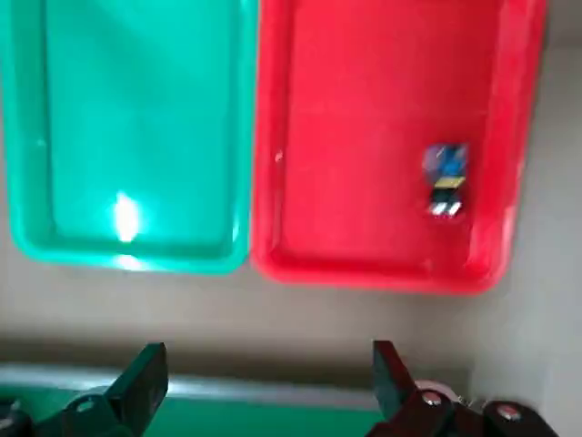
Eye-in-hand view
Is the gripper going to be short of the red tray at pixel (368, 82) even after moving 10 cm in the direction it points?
yep
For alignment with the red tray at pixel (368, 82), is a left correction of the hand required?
nope
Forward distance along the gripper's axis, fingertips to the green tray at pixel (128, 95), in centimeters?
24 cm
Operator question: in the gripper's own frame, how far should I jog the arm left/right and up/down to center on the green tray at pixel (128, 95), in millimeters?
left: 170 mm, up: 163 mm
